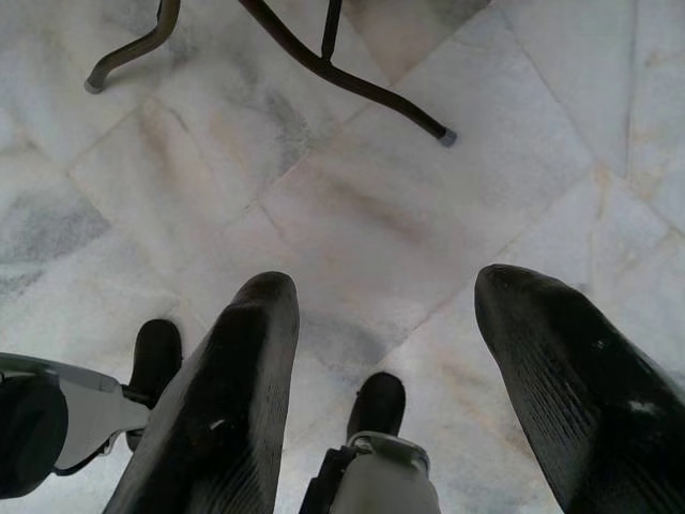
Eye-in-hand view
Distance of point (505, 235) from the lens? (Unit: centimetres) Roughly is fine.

67

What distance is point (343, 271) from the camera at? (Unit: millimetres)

672

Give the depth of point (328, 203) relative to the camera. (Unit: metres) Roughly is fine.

0.69

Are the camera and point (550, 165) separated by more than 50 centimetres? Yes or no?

Yes

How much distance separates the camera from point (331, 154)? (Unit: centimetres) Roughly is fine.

70

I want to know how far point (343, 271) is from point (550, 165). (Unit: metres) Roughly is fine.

0.37

